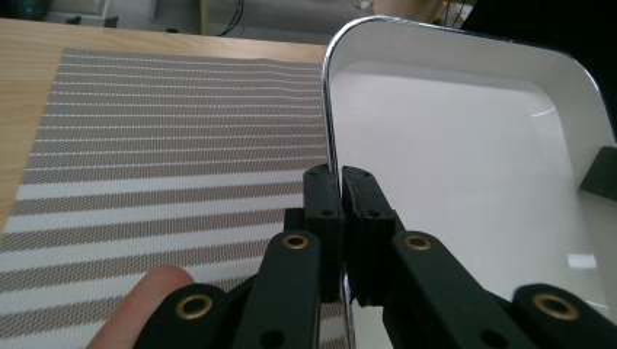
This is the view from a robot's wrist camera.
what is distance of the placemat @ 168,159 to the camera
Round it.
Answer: The camera is 9 in from the placemat @ 168,159.
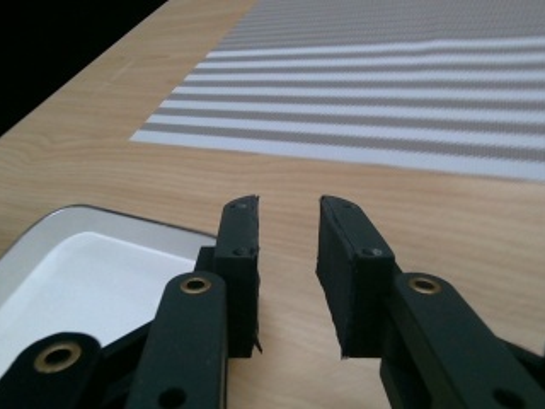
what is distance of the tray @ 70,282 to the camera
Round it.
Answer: The camera is 8 in from the tray @ 70,282.
